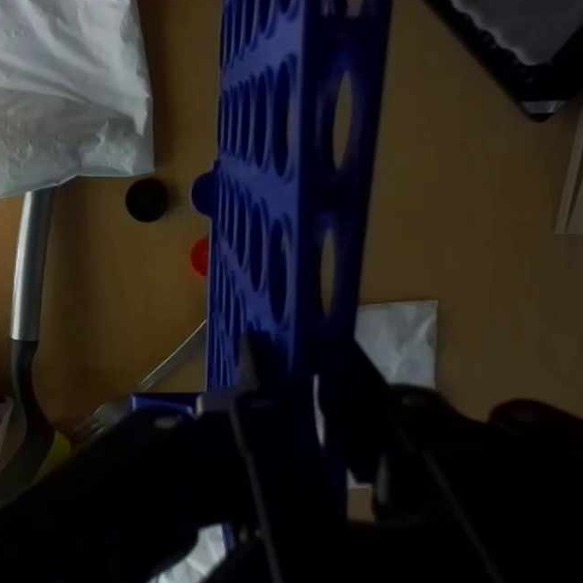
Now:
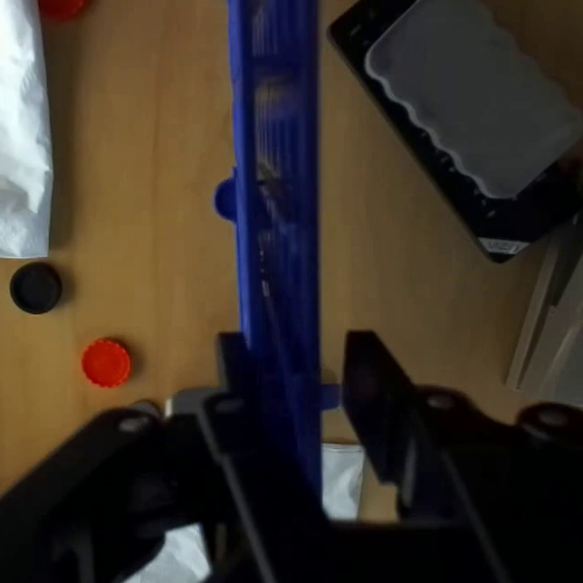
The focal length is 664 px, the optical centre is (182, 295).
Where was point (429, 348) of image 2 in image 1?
[486, 208]
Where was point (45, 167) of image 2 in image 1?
[146, 95]
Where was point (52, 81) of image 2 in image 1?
[145, 18]
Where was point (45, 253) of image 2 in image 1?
[152, 168]
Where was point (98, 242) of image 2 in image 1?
[194, 153]
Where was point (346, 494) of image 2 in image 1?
[423, 343]
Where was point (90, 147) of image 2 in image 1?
[180, 72]
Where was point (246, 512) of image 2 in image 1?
on the gripper
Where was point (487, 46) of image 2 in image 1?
out of view
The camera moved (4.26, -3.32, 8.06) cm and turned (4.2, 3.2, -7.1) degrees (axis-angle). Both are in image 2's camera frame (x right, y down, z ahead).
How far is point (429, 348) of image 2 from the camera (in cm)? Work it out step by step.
Match in image 1: (486, 208)
Lens distortion: small
Without the rotation = (486, 208) rotated by (-4.2, -3.2, 7.1) degrees = (446, 293)
Shift in y = 293 - 348 = -55 px
Pixels from centre = 293 - 295 = -2 px
Depth = (focal length × move down - pixels from centre × move ahead) / shift = (664 × (-3.32) - (-2) × 8.06) / (-55) = (-2204.48 - (-16.12)) / (-55) = -2188.36 / (-55) = 39.8 cm
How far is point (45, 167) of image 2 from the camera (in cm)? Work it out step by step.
Match in image 1: (146, 95)
Lens distortion: small
Without the rotation = (146, 95) rotated by (-4.2, -3.2, 7.1) degrees = (131, 141)
Shift in x = 131 - 45 = 86 px
Pixels from centre = 131 - 182 = -51 px
Depth = (focal length × move right - pixels from centre × move ahead) / shift = (664 × 4.26 - (-51) × 8.06) / 86 = (2828.64 - (-411.06)) / 86 = 3239.7 / 86 = 37.7 cm
